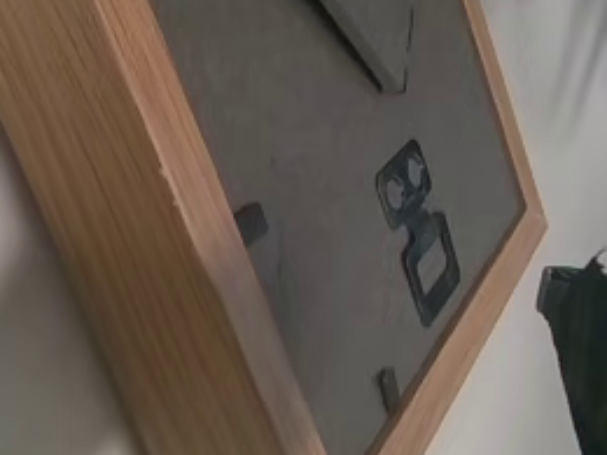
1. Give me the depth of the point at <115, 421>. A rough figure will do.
About 13 cm from the camera.
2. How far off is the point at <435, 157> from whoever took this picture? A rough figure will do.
That's 18 cm.
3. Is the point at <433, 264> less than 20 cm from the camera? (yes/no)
yes
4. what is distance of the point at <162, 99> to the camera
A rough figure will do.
Estimated at 10 cm.
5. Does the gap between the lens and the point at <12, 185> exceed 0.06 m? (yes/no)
yes
